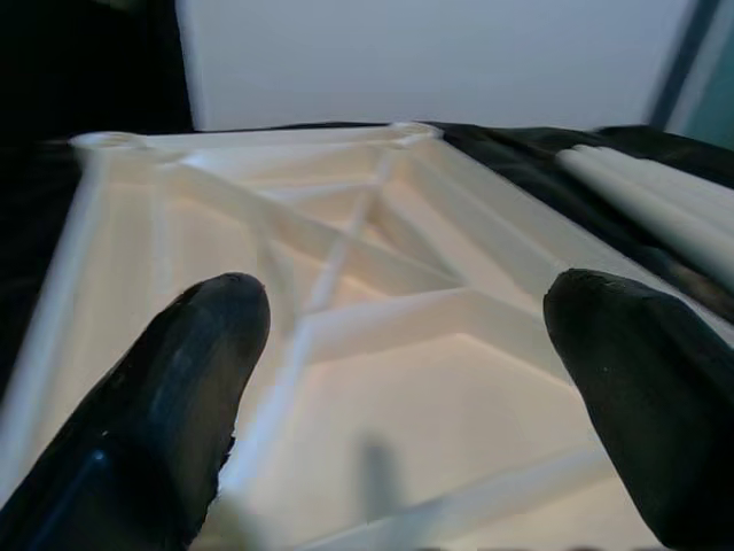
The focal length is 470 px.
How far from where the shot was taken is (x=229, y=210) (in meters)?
0.377

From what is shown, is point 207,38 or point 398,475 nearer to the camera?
point 398,475

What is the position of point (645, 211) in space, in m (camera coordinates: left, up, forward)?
(-0.246, 0.056, 0.427)

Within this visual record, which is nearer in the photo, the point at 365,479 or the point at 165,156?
the point at 365,479

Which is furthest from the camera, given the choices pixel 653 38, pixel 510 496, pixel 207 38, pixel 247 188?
pixel 653 38

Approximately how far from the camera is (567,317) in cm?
9.4

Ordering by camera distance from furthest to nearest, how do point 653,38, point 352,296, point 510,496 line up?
point 653,38 > point 352,296 > point 510,496

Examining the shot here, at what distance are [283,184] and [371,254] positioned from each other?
0.504 feet

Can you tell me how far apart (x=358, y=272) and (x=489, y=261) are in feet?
0.315

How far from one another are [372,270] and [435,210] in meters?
0.130

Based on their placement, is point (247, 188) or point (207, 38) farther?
point (207, 38)

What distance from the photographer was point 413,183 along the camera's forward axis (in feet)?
1.495

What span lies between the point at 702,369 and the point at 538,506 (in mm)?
111

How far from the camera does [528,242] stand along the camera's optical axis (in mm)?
343

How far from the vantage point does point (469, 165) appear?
467 millimetres

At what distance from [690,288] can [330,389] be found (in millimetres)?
270

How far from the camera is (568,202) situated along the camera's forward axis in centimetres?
42.3

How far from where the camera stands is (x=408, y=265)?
0.307 metres

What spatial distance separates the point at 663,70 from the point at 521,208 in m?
0.696

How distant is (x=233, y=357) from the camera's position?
8.1 centimetres

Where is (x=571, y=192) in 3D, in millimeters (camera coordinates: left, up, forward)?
(-195, 81, 466)

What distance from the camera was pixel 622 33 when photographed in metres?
0.801

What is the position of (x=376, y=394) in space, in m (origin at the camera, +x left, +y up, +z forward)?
(0.000, -0.055, 0.212)
